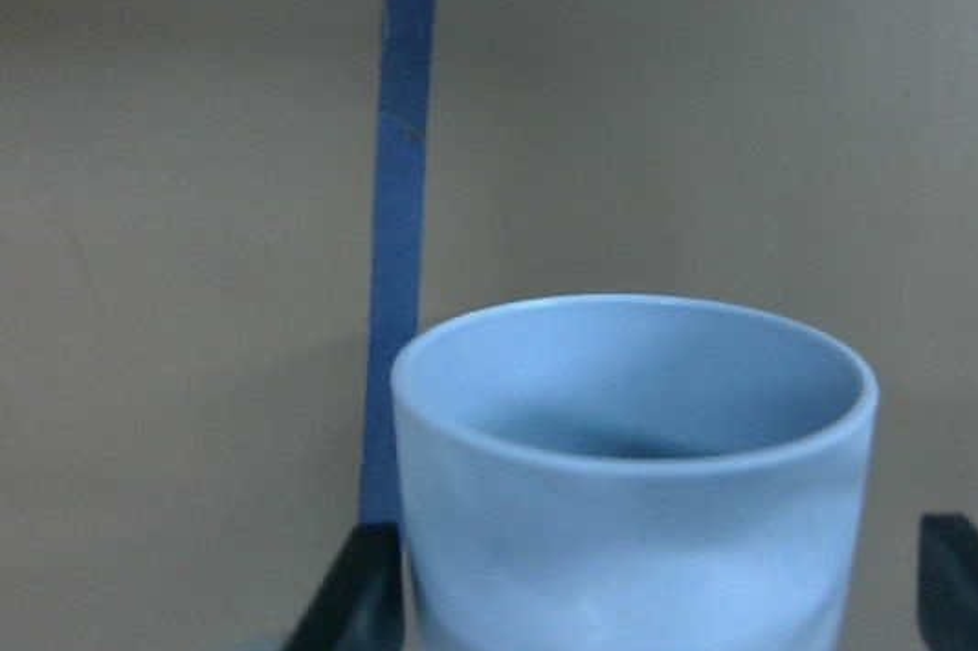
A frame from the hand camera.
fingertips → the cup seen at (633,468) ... 3.8 centimetres.
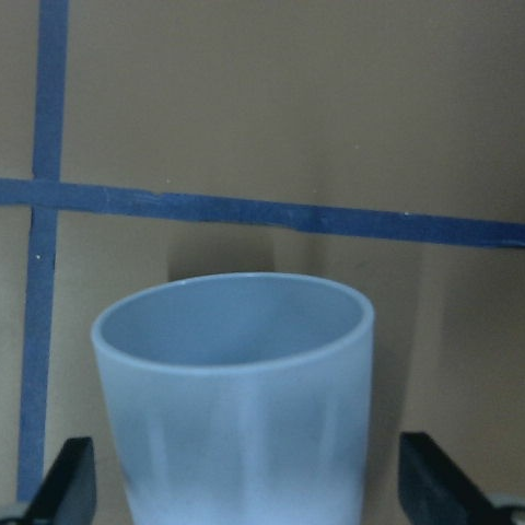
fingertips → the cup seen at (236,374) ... 4.2 centimetres.
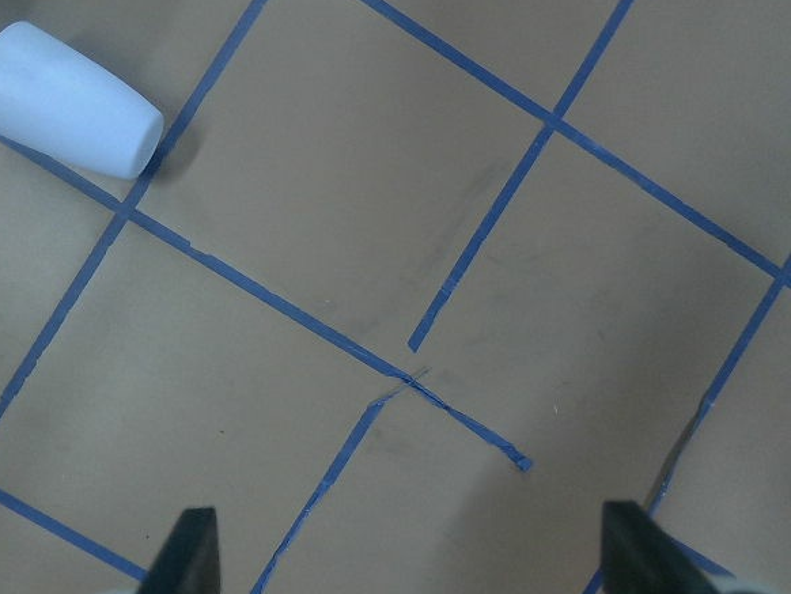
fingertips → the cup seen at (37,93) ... 38.1 centimetres.
